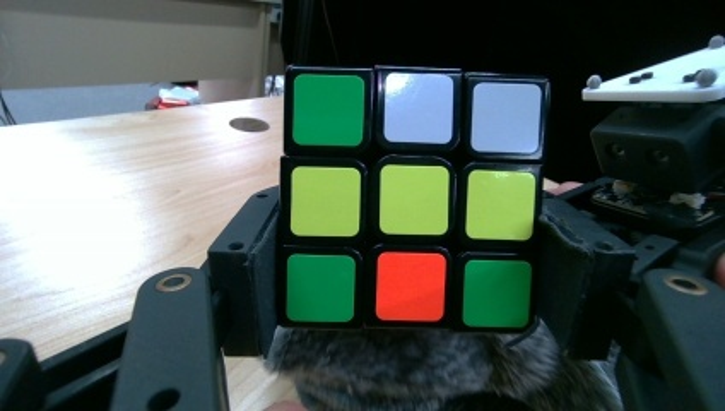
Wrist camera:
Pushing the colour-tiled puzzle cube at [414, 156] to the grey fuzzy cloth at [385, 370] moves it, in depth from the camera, farther
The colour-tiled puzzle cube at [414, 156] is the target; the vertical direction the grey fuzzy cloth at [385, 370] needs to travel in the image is up.
